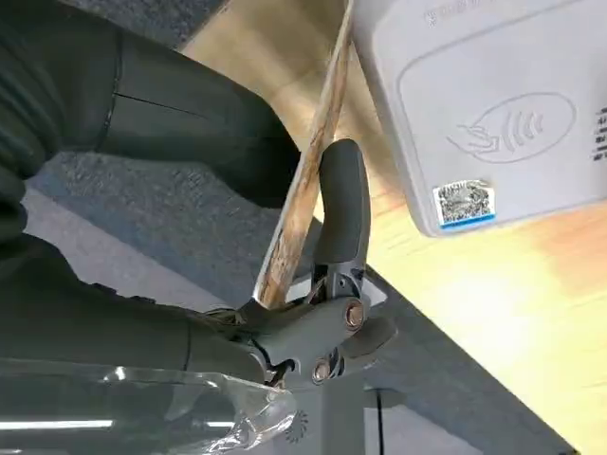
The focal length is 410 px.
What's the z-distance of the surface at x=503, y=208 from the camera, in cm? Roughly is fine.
16 cm
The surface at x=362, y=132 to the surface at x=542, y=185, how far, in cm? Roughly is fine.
8 cm
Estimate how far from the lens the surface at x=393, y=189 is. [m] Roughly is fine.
0.20 m
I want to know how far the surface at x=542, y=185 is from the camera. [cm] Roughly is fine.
15 cm
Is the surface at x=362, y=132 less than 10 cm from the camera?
no
